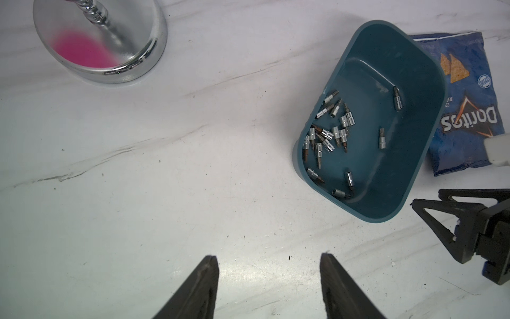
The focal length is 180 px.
the teal storage box seen at 383,61 lateral side: right
the teal storage box seen at 383,61 up/down from approach axis (gripper frame): up: 9.0 cm
